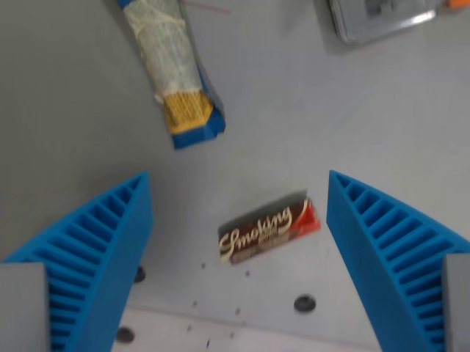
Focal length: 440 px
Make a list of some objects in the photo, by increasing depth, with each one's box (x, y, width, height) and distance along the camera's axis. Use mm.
gray metal box: [330, 0, 112, 45]; 269 mm
blue and yellow packet: [118, 0, 107, 149]; 280 mm
brown rolling paper pack: [219, 198, 102, 66]; 326 mm

